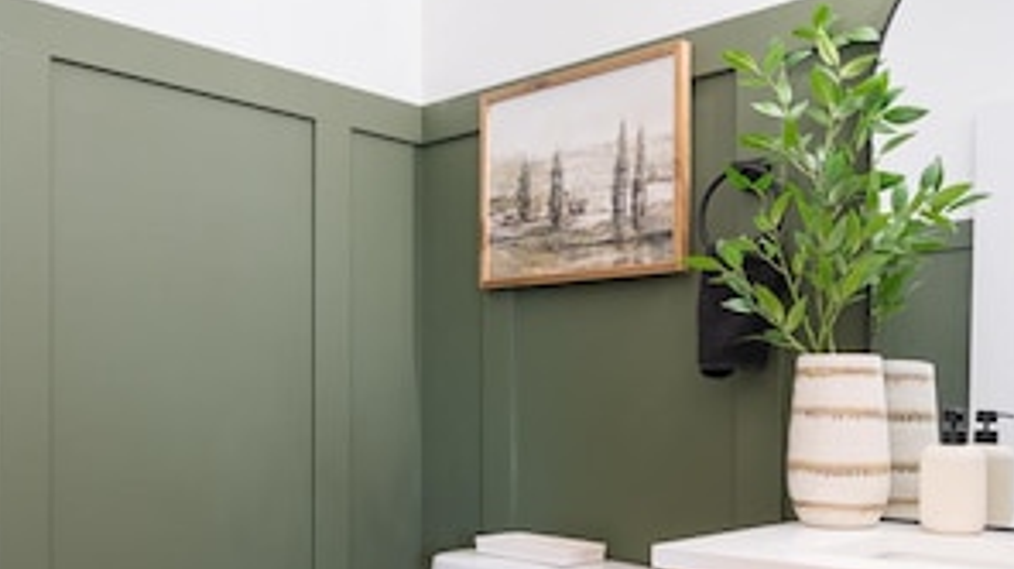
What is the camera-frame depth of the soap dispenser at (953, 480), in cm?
148.2
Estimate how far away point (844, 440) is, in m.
1.563
